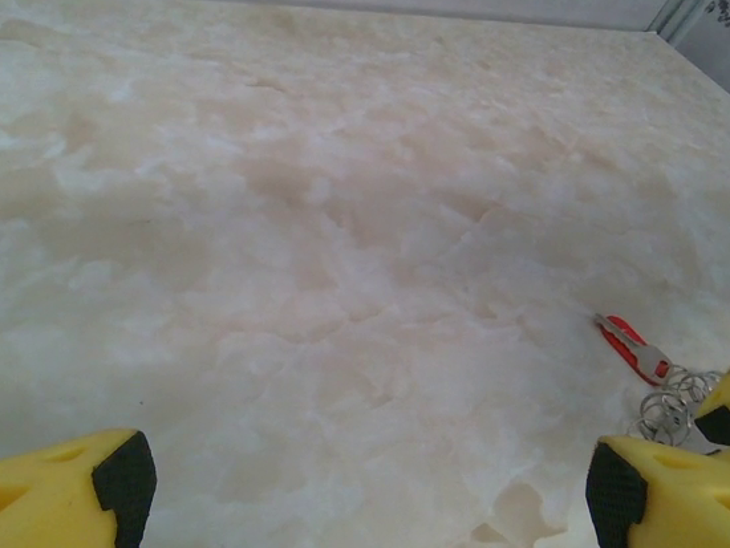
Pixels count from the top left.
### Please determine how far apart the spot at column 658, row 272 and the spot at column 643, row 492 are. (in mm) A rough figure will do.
335

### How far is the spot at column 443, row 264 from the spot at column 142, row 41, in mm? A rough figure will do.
259

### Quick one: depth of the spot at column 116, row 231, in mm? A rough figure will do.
256

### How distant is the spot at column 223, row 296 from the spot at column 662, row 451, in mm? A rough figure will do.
205

